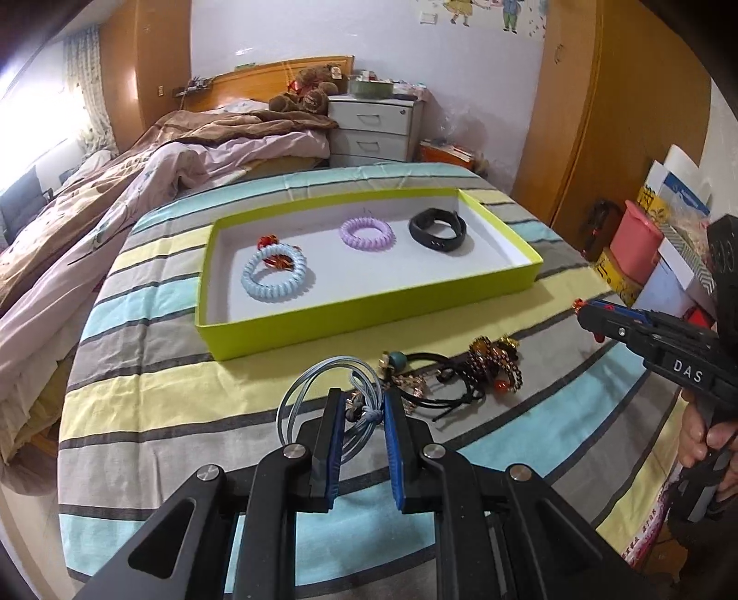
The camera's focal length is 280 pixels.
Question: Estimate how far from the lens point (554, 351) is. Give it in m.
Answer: Approximately 0.192 meters

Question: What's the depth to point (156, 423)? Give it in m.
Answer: Approximately 0.136 meters

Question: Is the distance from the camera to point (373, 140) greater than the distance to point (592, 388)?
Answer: Yes

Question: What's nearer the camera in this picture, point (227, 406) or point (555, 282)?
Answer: Point (227, 406)

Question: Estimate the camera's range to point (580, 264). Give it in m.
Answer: Approximately 0.280 meters

